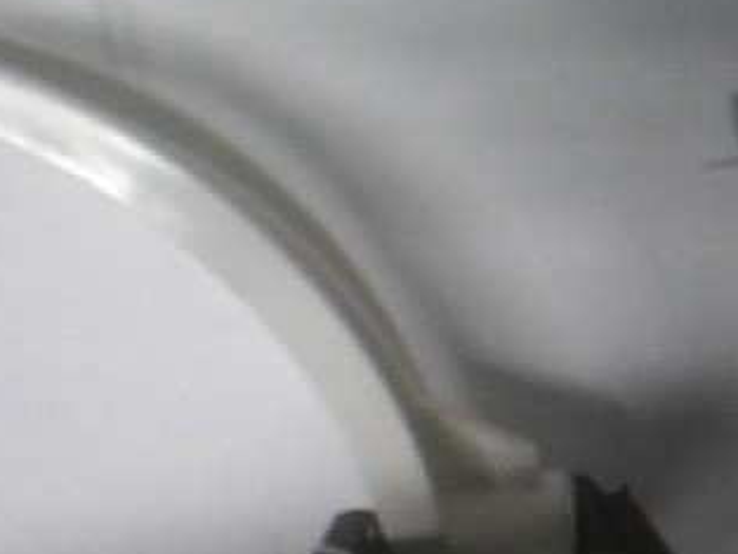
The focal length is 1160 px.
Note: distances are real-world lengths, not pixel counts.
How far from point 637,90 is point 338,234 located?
0.038 metres

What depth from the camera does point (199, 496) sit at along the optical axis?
14.4cm

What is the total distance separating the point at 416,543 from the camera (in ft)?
0.361

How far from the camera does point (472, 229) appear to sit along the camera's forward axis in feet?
0.434

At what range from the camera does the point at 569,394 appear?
135mm

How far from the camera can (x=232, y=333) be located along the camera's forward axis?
139 mm

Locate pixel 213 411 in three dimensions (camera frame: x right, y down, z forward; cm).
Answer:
(-1.9, 1.6, 14.2)

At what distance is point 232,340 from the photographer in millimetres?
139

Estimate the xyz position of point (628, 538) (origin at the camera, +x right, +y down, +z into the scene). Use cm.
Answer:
(2.3, 2.3, 10.1)

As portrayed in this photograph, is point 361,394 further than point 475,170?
No

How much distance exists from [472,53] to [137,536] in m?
0.072

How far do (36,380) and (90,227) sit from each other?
0.020 m

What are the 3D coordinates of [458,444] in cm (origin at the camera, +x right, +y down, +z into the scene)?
(0.9, 1.6, 11.4)

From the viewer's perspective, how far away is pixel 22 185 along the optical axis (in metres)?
0.139

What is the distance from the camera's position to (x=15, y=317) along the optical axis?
0.143 m

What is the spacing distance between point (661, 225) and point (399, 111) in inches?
1.27

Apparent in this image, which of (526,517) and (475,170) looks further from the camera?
(475,170)

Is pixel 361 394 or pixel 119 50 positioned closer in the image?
pixel 361 394

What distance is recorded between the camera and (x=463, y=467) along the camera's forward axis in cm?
11.3

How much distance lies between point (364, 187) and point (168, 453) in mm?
41
